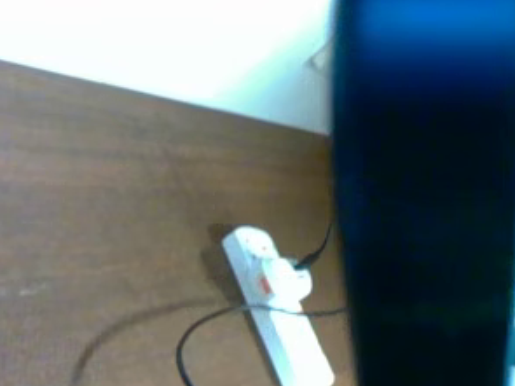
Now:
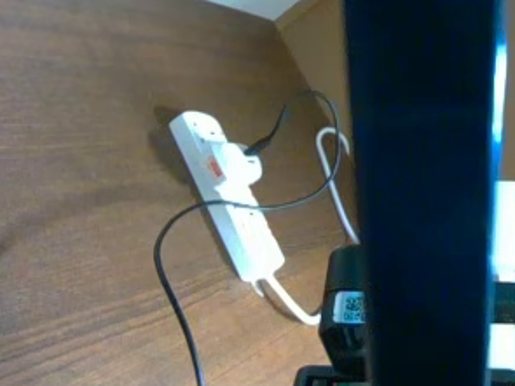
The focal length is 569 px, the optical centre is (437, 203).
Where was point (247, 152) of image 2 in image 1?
[297, 267]
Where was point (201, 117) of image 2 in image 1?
[254, 233]
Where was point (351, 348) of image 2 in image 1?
moved
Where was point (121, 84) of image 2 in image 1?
[178, 205]
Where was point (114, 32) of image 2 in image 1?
[175, 156]
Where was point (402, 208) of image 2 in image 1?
moved
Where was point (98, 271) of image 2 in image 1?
out of view
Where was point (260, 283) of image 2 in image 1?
out of view
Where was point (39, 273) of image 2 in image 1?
out of view
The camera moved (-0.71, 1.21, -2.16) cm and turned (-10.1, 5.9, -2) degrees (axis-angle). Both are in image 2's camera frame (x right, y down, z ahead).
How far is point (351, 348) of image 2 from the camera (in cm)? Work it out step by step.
Match in image 1: it moved, so can't triangulate
Estimated depth: about 18.9 cm
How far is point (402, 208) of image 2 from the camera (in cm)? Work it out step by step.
Match in image 1: it moved, so can't triangulate
Estimated depth: about 4.4 cm
